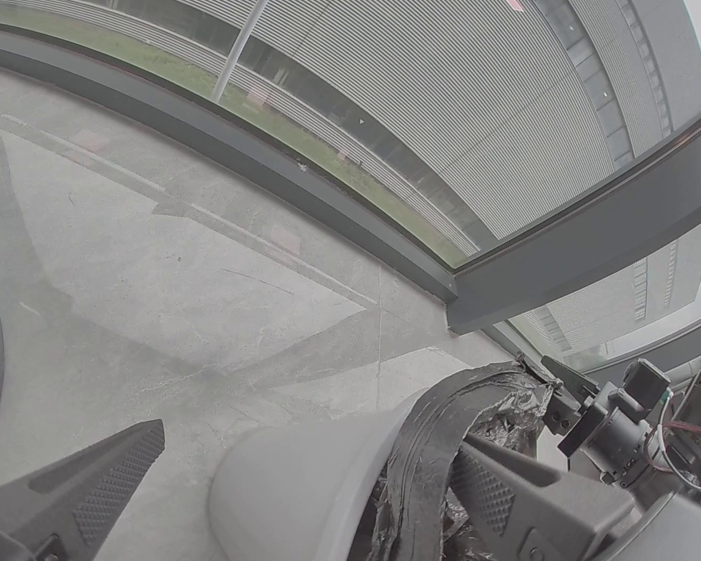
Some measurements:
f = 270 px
> Less than 0.8 m from the camera: is that where the point at (152, 71) is? Return a boolean.
True
> What distance is the point at (454, 319) from the camera at? Measure in metres. Round it. Leave out the unit.
0.72
> Let me know the depth of the point at (533, 345). Measure in metres. Round it. Leave out the unit.
1.15
> Tell me the distance from the camera to the point at (432, 253). Measure in metres. Round it. Leave out the unit.
0.72
> depth of the point at (271, 127)
Measure in metres. Round it. Leave out the unit.
0.46
> How far off is the point at (387, 55) from whoever took this picture? Measure in metres. Round it. Leave out the unit.
0.36
> How far from the camera would you say the point at (412, 96) is? Measure in metres. Round it. Leave out the unit.
0.42
